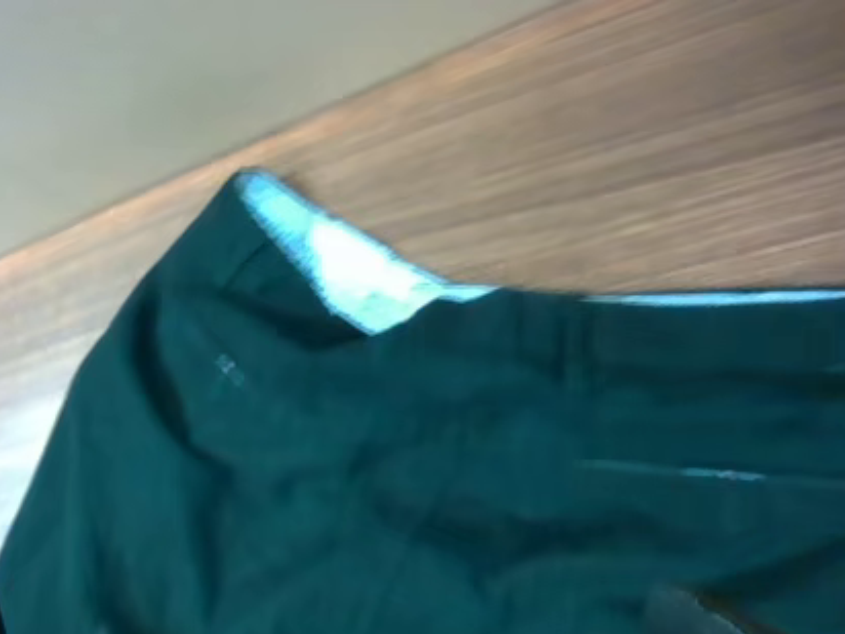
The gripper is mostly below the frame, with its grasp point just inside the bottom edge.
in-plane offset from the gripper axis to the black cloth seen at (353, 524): 0.008 metres right; 0.152 metres down.
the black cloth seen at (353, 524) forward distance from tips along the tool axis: 0.216 metres.
